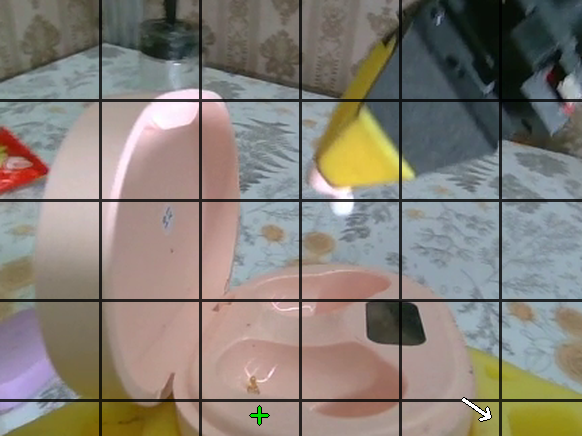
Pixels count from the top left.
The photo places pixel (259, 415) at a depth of 58 mm.
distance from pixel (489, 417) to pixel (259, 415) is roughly 29 mm
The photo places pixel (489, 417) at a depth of 65 mm.
